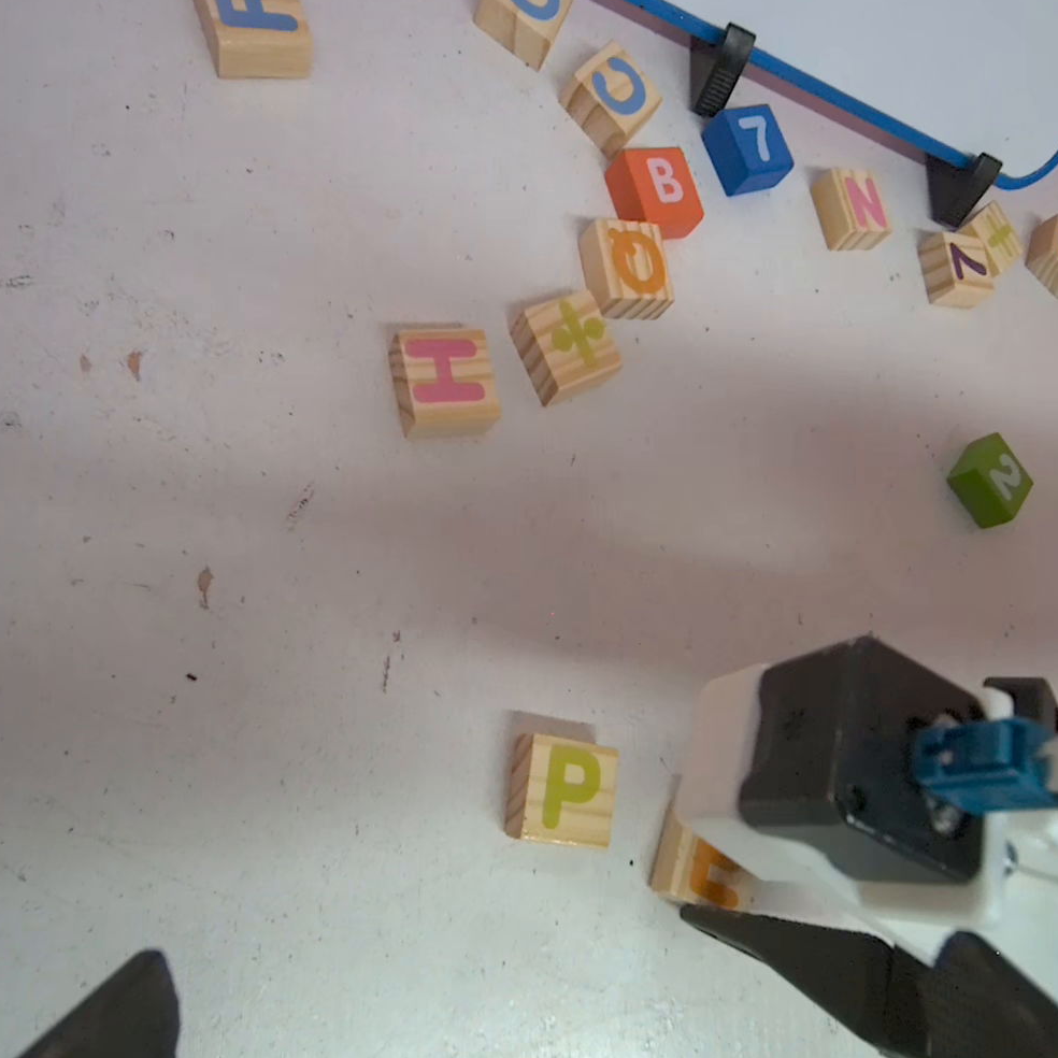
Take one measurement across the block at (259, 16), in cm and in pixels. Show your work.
Physical size ~ 3.2 cm
Endpoints: (199, 16), (304, 16)
Size in pixels = 304 - 199 = 105 px
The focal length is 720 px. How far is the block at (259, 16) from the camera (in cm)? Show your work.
Distance from the camera = focal length * physical size / size in pixels = 720 * 3.2 / 105 = 21.9 cm
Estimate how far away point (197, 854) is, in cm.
18.9
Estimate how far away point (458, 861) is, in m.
0.215
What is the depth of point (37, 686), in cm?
18.2
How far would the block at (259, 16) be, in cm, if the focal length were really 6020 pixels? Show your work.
Distance from the camera = focal length * physical size / size in pixels = 6020 * 3.2 / 105 = 183.5 cm
